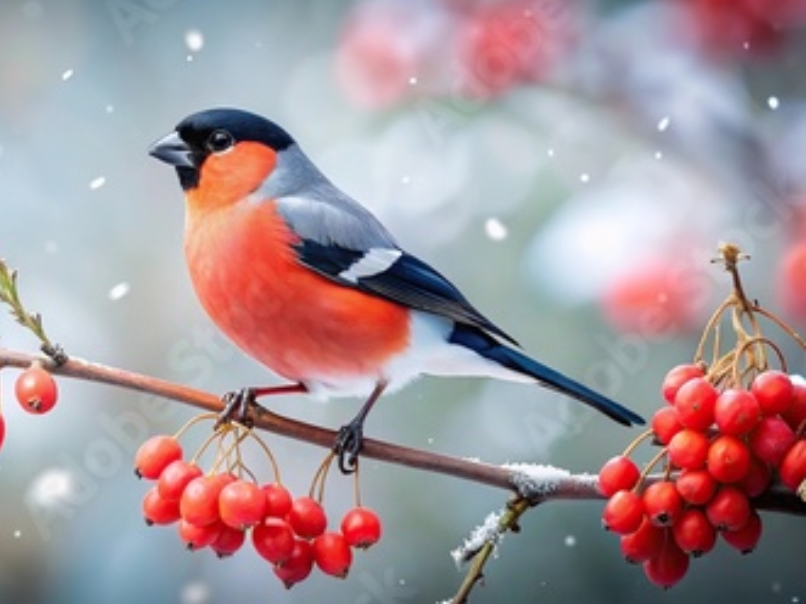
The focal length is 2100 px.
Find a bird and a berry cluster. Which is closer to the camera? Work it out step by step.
Bird: at (325, 278), depth ≈ 58.6 cm
Berry cluster: at (247, 510), depth ≈ 50.7 cm
Depths: 50.7 < 58.6
Answer: berry cluster
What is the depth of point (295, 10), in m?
0.707
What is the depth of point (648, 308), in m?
0.666
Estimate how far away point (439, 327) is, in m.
0.586
